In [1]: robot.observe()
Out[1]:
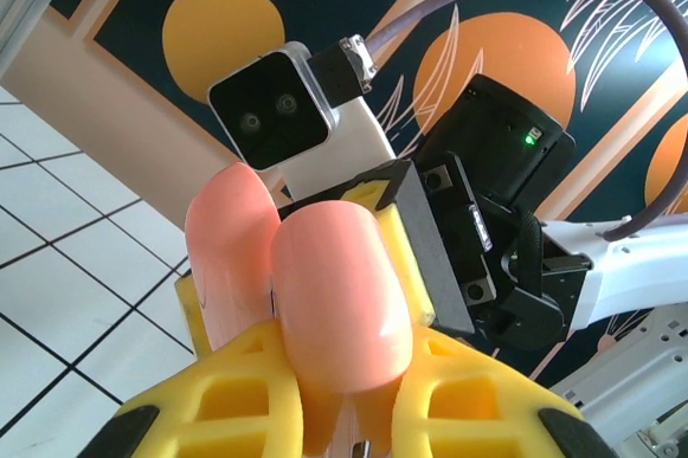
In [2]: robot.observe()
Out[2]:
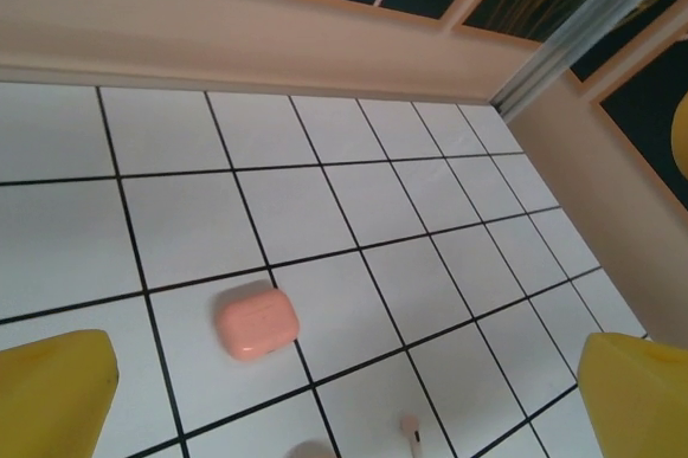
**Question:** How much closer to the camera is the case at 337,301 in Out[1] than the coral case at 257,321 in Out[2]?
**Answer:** 272 millimeters

